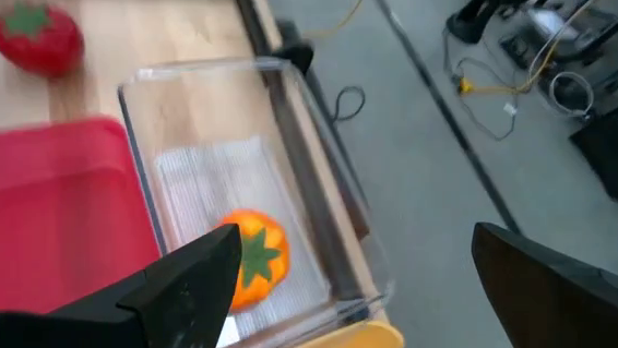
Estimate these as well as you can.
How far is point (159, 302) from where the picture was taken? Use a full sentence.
The z-distance from the camera to point (159, 302) is 6.6 centimetres.
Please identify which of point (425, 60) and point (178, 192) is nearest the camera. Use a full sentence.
Of point (425, 60) and point (178, 192), the lower depth value goes to point (178, 192).
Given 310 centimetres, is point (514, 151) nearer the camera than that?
yes
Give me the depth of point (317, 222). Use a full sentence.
From where the picture was taken, point (317, 222) is about 37.1 centimetres away.
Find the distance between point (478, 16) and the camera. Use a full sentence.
The range from the camera to point (478, 16) is 218.8 centimetres.
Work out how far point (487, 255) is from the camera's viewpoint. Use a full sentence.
The photo places point (487, 255) at a depth of 9.6 centimetres.
